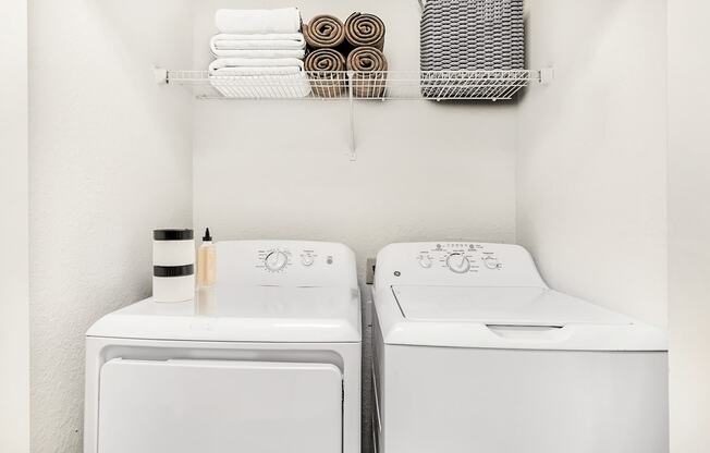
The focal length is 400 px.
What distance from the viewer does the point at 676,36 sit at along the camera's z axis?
0.61 metres

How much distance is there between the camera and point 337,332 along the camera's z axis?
93cm

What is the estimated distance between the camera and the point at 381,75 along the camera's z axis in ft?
5.14

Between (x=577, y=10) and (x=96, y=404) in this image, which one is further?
(x=577, y=10)

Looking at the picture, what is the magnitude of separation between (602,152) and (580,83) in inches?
10.6

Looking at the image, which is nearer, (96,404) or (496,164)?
(96,404)

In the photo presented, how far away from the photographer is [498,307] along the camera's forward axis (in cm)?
109

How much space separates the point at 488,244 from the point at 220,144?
127cm

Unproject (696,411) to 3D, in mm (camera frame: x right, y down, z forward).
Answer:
(506, 273, 586)

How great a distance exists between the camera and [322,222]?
183 centimetres

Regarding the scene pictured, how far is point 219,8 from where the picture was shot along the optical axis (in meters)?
1.83

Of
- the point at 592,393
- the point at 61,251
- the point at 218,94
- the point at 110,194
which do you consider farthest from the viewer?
the point at 218,94

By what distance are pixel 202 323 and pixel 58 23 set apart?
85 cm

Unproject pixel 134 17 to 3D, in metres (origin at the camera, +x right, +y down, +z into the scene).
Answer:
(-0.75, -0.71, 1.34)

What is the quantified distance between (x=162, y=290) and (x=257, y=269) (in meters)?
0.39

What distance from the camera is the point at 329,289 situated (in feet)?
4.66

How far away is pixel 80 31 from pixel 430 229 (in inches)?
56.5

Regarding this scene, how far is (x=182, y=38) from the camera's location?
5.59ft

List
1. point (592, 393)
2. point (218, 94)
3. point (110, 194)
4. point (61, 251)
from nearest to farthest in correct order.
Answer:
point (592, 393) → point (61, 251) → point (110, 194) → point (218, 94)

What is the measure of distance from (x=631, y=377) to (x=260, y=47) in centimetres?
149

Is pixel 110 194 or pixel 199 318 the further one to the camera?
pixel 110 194

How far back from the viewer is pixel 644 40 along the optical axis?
0.97 meters

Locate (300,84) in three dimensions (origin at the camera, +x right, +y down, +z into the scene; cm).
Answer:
(-22, -56, 157)
